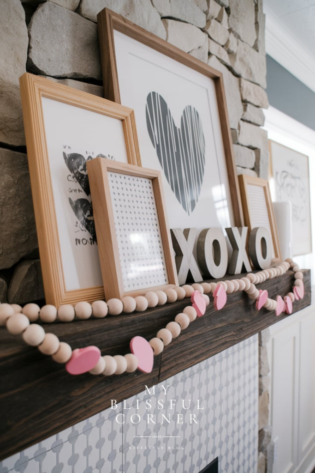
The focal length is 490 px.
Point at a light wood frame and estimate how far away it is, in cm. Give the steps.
Location: (44, 177)
Edge pixels: (56, 306), (63, 86)
Apparent span = sqrt((63 - 56)**2 + (306 - 86)**2) = 220 px
Real span ~ 34.8 cm
Distance from the camera = focal length * real span / apparent span = 490 * 34.8 / 220 = 77.5 cm
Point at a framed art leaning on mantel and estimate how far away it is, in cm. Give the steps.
Location: (67, 178)
Edge pixels: (69, 301), (71, 87)
Apparent span = sqrt((71 - 69)**2 + (301 - 87)**2) = 214 px
Real span ~ 35.3 cm
Distance from the camera = focal length * real span / apparent span = 490 * 35.3 / 214 = 80.8 cm
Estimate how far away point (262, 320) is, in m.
1.14
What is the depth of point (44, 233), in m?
0.75
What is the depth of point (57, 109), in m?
0.82
